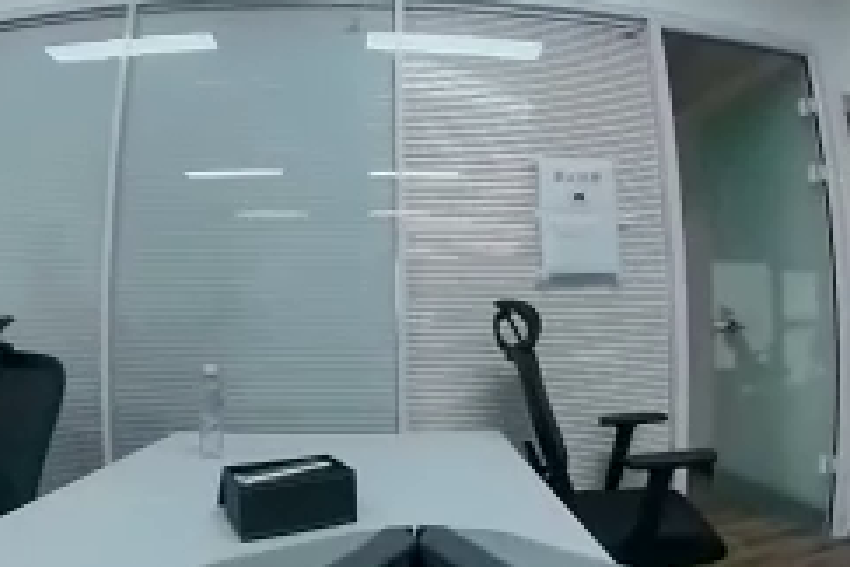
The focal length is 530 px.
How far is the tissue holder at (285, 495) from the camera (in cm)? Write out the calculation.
Real size ≈ 21.6 cm
Opposite edges: (222, 504), (354, 489)
Size in pixels = √((354 − 222)² + (504 − 489)²) = 133 px
Depth = focal length × real size ÷ size in pixels = 530 × 21.6 ÷ 133 = 86.1 cm
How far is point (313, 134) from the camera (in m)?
1.894
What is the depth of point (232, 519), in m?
0.799
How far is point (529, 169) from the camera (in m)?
1.948
